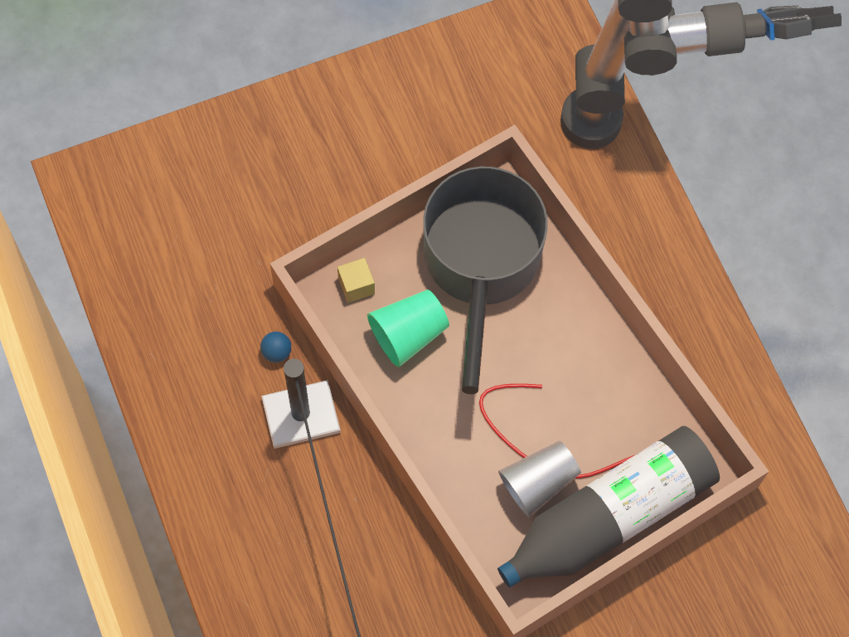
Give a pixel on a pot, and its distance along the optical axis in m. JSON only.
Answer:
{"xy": [482, 245], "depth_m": 2.515}

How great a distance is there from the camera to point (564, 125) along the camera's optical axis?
257.0 cm

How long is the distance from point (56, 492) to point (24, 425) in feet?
4.653

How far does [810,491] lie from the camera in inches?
94.35

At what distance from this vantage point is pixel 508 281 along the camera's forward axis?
7.940 feet

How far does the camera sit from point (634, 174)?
2567mm

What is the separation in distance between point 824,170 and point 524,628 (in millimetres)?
1630

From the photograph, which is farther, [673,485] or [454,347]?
[454,347]

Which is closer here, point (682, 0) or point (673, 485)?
point (673, 485)

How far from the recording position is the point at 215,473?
239.4 cm

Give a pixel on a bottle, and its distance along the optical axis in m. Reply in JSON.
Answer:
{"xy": [614, 508], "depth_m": 2.291}

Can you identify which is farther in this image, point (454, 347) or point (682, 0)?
point (682, 0)

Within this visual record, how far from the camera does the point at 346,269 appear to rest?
245.9 centimetres

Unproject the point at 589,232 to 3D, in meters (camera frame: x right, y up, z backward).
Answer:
(0.226, 0.118, -2.450)

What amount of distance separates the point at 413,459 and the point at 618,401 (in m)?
0.293

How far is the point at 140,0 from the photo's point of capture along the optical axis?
3.690 meters

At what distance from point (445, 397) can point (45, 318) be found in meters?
0.745

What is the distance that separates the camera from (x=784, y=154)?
3.579m

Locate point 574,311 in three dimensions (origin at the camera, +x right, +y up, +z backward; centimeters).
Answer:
(20.8, 1.0, -248.5)
